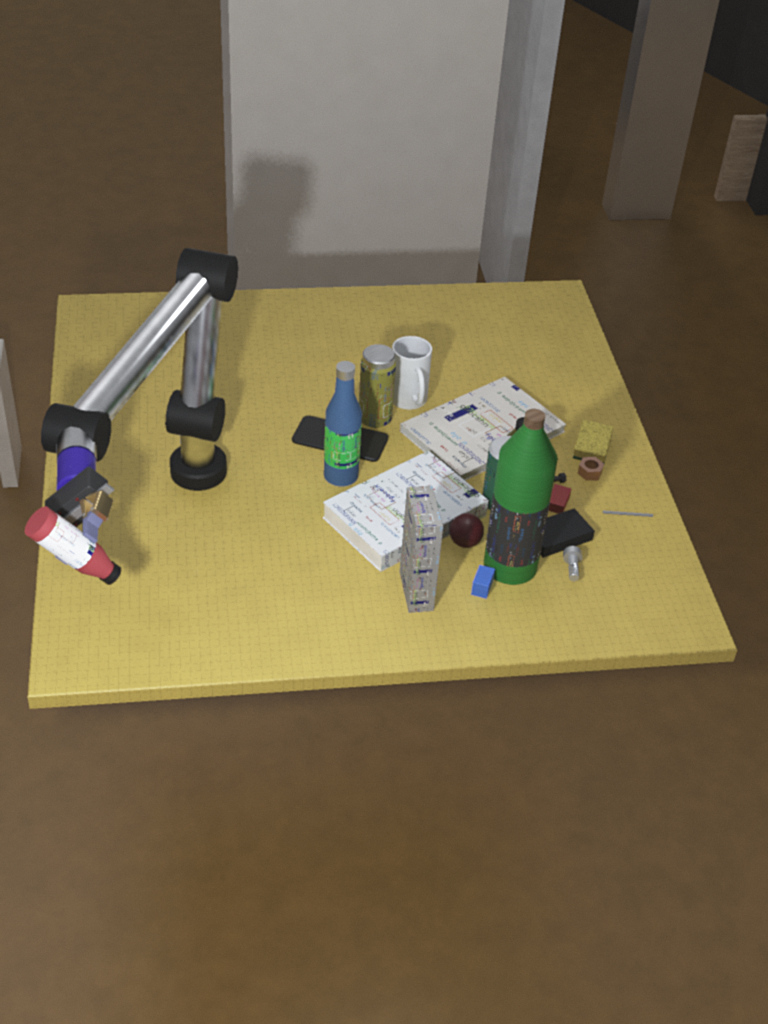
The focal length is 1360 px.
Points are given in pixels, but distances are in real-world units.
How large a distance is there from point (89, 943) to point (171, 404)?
3.591ft

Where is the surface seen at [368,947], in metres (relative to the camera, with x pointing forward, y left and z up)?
(2.617, 0.030, -0.839)

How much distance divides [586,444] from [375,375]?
1.284ft

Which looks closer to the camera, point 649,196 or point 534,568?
point 534,568

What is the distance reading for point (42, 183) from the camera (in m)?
4.635

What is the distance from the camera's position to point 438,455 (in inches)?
92.70

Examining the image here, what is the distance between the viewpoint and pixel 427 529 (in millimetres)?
1984

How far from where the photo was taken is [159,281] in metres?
4.240

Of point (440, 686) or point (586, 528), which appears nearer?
point (586, 528)

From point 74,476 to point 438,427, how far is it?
759 millimetres

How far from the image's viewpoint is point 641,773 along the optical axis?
295.4 cm

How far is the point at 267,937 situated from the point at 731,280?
2747 millimetres

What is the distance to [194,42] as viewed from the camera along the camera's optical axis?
550.8cm

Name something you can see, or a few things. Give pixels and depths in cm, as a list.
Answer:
- box (565, 532): 222.1 cm
- jar (377, 385): 235.6 cm

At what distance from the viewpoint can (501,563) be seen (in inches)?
84.03

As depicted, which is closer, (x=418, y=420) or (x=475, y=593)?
(x=475, y=593)

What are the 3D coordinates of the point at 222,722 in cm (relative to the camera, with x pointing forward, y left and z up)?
(299.4, 35.6, -46.4)

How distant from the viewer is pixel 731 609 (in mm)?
3331
